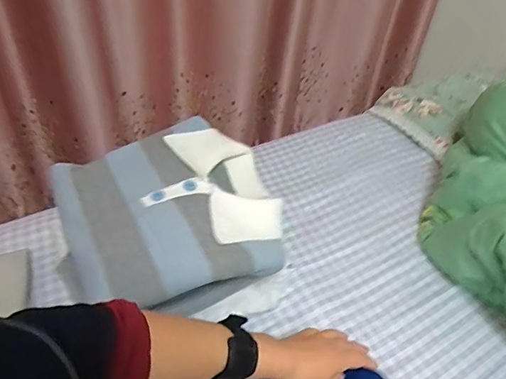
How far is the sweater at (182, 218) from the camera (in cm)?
66.8
